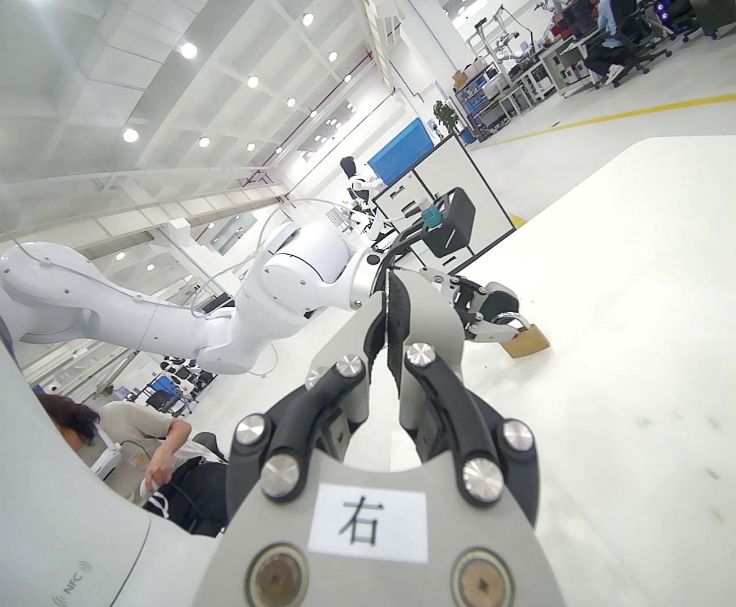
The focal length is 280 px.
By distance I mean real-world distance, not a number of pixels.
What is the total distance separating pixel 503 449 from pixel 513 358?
284 mm

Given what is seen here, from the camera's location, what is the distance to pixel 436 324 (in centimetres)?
10.0

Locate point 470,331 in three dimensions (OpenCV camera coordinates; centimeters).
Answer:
(10.5, 4.4, 28.2)

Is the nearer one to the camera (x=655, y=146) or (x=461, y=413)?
(x=461, y=413)

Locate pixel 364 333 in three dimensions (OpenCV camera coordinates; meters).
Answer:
(-0.001, 0.016, 0.102)

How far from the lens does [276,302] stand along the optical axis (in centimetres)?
34.5

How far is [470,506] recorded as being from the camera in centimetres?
5.4

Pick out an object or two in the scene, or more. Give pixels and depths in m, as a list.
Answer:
- lock (528,340): 0.295 m

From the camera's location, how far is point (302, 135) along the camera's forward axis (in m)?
5.573

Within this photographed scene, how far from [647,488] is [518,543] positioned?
19.5 cm

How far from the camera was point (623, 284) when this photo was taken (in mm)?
277

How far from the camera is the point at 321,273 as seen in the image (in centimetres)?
30.8

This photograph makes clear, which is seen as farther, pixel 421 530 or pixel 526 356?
pixel 526 356

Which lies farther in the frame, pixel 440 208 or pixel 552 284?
pixel 552 284

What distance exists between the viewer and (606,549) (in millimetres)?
145

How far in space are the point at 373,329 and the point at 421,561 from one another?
0.068 meters

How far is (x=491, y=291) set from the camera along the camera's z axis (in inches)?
11.69
